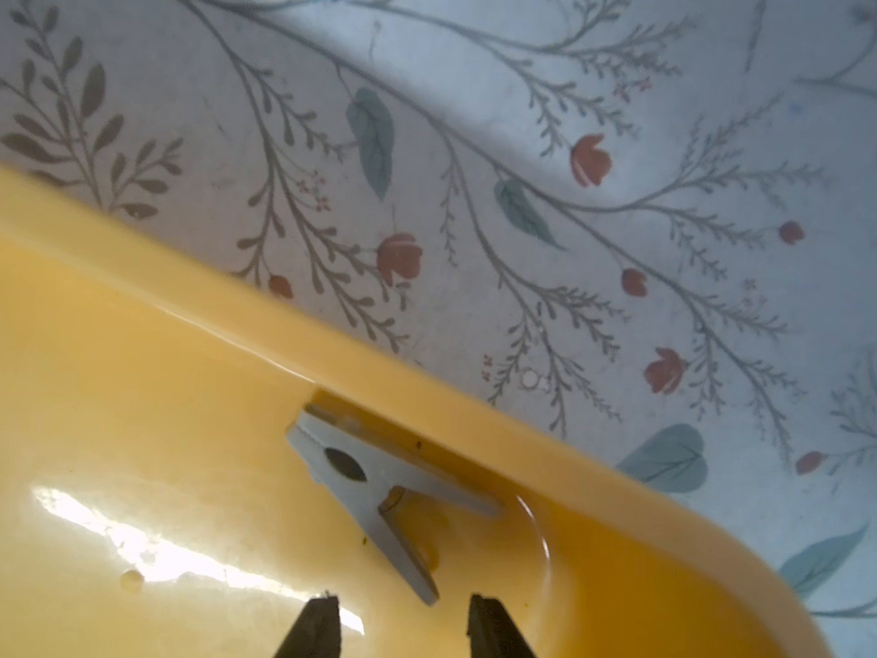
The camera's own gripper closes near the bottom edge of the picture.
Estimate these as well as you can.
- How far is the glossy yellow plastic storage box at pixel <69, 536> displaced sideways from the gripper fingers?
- Best guess: 0.087 m to the left.
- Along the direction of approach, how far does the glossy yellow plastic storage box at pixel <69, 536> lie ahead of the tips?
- About 0.020 m along the axis.
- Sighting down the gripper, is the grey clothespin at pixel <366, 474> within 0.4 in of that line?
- No.
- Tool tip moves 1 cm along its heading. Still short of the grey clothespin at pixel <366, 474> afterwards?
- Yes.
